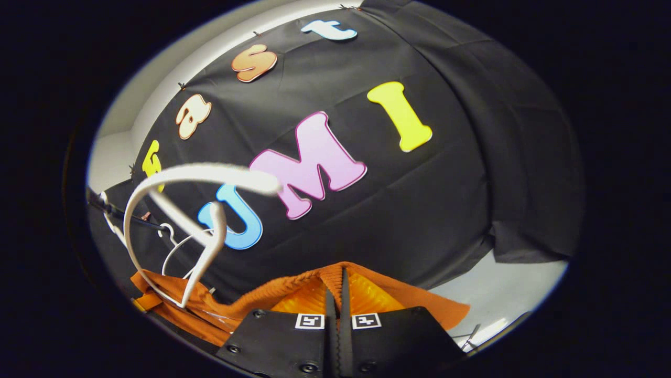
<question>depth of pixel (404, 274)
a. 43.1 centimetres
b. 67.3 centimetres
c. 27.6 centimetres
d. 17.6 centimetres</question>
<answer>b</answer>
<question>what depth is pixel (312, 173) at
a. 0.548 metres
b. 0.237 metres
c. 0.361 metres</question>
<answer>a</answer>
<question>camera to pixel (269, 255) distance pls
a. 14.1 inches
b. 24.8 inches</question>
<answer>b</answer>
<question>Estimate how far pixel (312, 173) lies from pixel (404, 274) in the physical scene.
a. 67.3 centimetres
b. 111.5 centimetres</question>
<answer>a</answer>
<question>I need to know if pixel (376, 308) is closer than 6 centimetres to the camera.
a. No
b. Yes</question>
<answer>a</answer>
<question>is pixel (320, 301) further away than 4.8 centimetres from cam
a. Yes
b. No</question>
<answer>a</answer>
